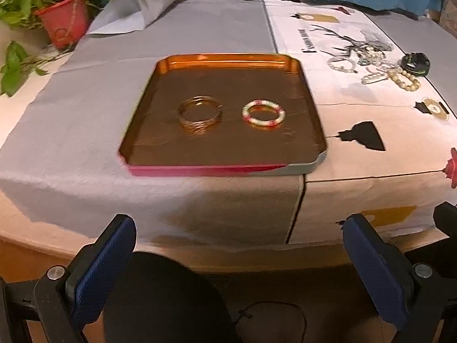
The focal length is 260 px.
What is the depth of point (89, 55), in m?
0.536
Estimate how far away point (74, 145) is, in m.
0.332
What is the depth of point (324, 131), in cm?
33.8
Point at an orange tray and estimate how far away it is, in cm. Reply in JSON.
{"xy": [156, 146], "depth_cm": 32.7}
